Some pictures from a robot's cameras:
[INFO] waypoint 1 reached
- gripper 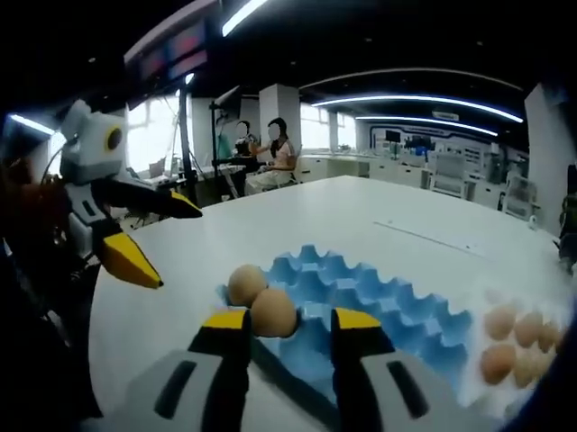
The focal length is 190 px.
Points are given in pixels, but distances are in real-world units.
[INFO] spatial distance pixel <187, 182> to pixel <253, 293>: 69 cm
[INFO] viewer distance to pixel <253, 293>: 16 cm
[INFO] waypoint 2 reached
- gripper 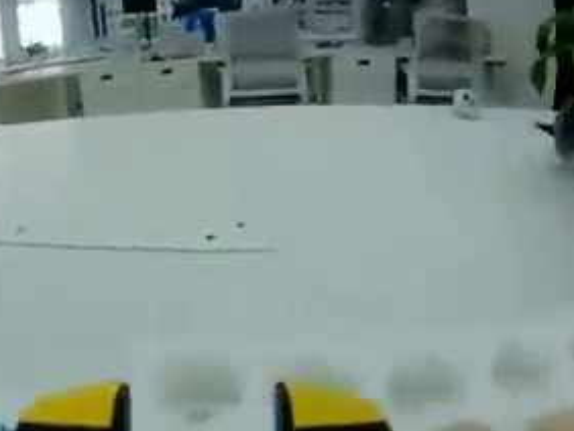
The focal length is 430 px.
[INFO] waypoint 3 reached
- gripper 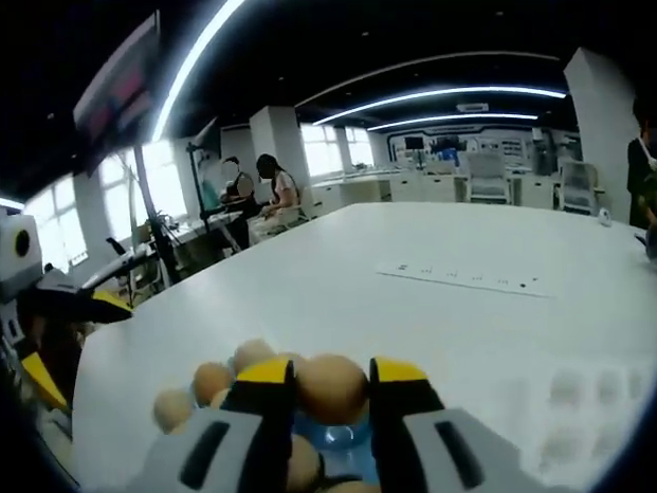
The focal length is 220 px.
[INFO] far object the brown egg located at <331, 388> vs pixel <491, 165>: pixel <491, 165>
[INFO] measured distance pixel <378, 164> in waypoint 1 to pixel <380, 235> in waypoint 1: 240 cm
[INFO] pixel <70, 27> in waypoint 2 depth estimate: 505 cm
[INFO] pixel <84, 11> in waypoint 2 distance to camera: 518 cm
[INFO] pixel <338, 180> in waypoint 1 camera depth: 92 cm
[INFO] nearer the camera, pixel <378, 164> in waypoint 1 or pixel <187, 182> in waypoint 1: pixel <187, 182> in waypoint 1
